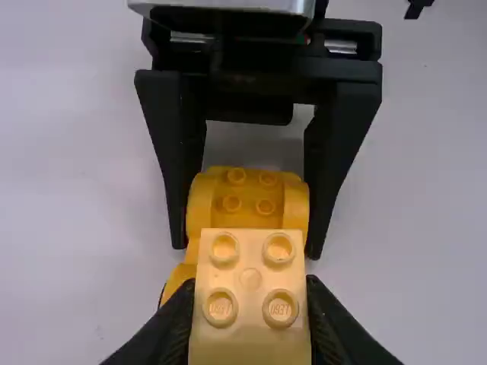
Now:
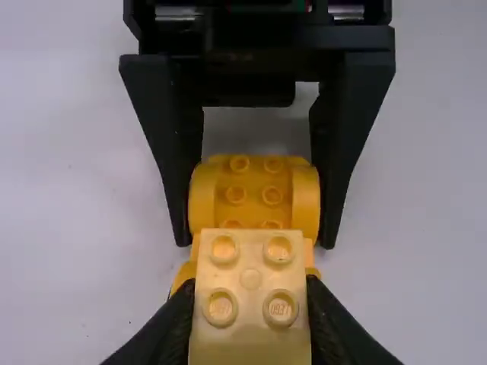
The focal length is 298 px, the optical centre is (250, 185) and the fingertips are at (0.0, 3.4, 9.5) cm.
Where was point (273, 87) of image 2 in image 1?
[272, 107]
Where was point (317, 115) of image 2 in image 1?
[311, 135]
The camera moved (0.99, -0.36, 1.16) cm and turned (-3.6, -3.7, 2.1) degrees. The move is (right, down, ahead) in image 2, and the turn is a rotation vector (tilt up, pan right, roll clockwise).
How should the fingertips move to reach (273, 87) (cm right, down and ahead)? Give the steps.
In image 1: (272, 107)
Lens distortion: small
Without the rotation = (272, 107) rotated by (3.6, 3.7, -2.1) degrees = (289, 85)
Shift in x = 289 − 273 = 16 px
Pixels from centre = 289 − 250 = 39 px
Depth = (focal length × move right − pixels from centre × move ahead) / shift = (298 × 0.99 − 39 × 1.16) / 16 = (295.02 − 45.24) / 16 = 249.78 / 16 = 15.6 cm
Right of the camera = (x − centre x) × depth / focal length = (273 − 250) × 15.6 / 298 = 1.2 cm
Down from the camera = (y − centre y) × depth / focal length = (87 − 185) × 15.6 / 298 = -5.1 cm
Offset = (right, down, depth) − fingertips = (1.2, -5.1, 15.6) − (0.0, 3.4, 9.5) = (1.2, -8.5, 6.1) cm
Would closing now pinch that exact spot? no
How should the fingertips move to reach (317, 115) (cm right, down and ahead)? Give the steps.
In image 1: (311, 135)
Lens distortion: small
Without the rotation = (311, 135) rotated by (3.6, 3.7, -2.1) degrees = (330, 112)
Shift in x = 330 − 317 = 13 px
Pixels from centre = 330 − 250 = 80 px
Depth = (focal length × move right − pixels from centre × move ahead) / shift = (298 × 0.99 − 80 × 1.16) / 13 = (295.02 − 92.8) / 13 = 202.22 / 13 = 15.6 cm
Right of the camera = (x − centre x) × depth / focal length = (317 − 250) × 15.6 / 298 = 3.5 cm
Down from the camera = (y − centre y) × depth / focal length = (115 − 185) × 15.6 / 298 = -3.7 cm
Offset = (right, down, depth) − fingertips = (3.5, -3.7, 15.6) − (0.0, 3.4, 9.5) = (3.5, -7.1, 6.1) cm
Would closing now pinch that exact spot? no
